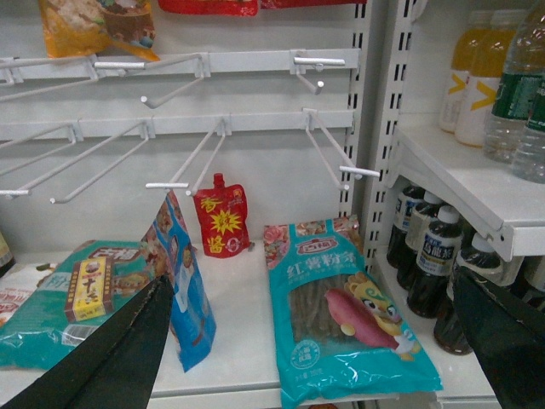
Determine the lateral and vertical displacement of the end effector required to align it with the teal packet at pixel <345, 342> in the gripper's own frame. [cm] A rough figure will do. Right 8 centimetres, down 31 centimetres
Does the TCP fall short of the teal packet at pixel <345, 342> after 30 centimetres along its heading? No
